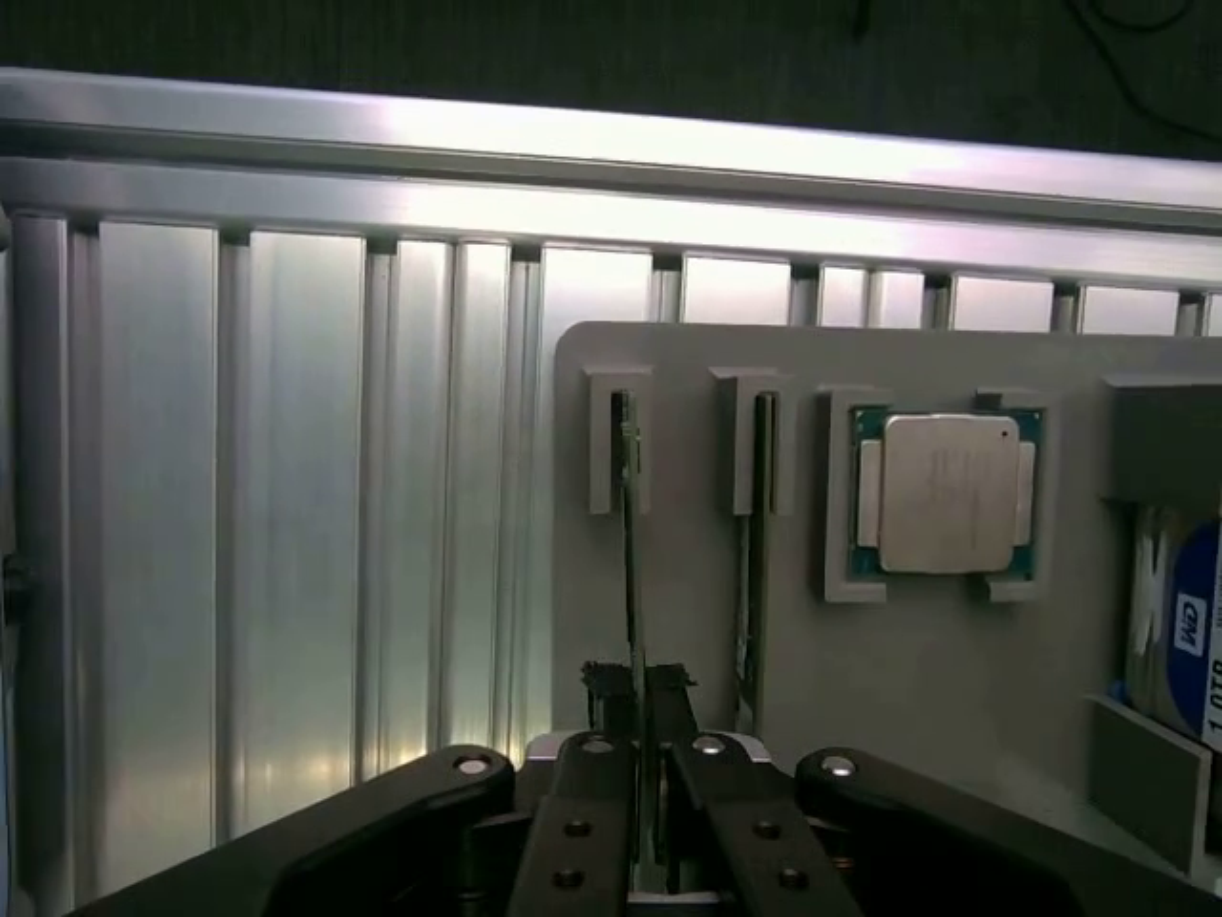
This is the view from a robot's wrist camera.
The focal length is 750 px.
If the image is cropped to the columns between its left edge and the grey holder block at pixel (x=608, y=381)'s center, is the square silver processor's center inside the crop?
No
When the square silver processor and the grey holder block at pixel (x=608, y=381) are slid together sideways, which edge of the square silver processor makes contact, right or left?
Left
